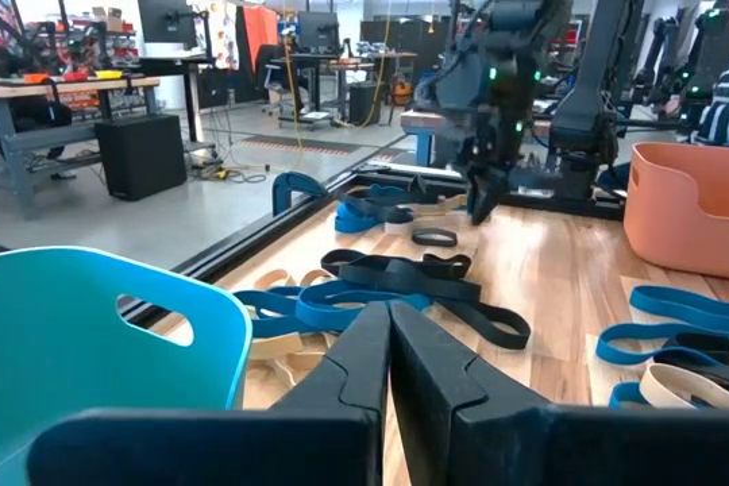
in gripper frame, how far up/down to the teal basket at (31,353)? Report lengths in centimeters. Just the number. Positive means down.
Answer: 9.6
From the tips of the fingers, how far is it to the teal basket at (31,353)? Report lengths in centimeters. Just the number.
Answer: 26.2
